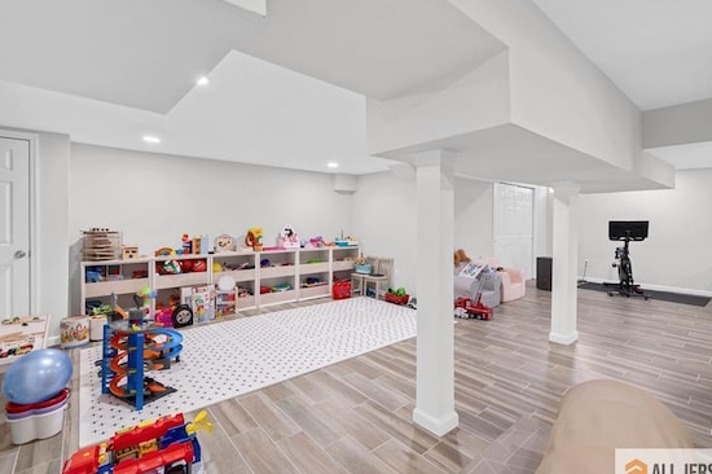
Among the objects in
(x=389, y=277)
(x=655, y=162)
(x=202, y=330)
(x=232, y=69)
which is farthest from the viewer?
(x=389, y=277)

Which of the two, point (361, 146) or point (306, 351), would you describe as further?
point (361, 146)

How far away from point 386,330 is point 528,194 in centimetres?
544

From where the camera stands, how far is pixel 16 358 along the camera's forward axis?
2.51 meters

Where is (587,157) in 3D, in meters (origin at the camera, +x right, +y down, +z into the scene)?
(1.58, -0.55, 2.28)

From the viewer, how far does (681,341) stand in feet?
12.7

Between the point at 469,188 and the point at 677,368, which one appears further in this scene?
the point at 469,188

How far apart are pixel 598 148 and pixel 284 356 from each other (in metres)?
3.30

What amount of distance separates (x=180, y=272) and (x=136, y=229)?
879mm

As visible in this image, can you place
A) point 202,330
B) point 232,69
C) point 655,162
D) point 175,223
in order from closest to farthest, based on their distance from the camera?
point 232,69 < point 655,162 < point 202,330 < point 175,223

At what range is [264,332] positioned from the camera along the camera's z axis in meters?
4.40

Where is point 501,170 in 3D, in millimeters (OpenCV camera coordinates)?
(1358, -624, 3124)

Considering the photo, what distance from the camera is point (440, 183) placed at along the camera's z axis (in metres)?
2.14

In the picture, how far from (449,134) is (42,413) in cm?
308

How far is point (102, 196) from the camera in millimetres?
4803

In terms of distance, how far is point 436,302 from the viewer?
220 cm

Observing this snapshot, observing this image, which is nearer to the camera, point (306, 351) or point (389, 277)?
point (306, 351)

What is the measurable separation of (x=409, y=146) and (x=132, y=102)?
1378mm

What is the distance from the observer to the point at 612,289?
6.44m

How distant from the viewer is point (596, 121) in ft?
7.42

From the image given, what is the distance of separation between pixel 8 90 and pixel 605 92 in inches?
174

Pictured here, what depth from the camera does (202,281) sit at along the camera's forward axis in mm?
5217

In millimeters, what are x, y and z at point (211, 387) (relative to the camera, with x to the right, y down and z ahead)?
(-1213, 1268, 2956)
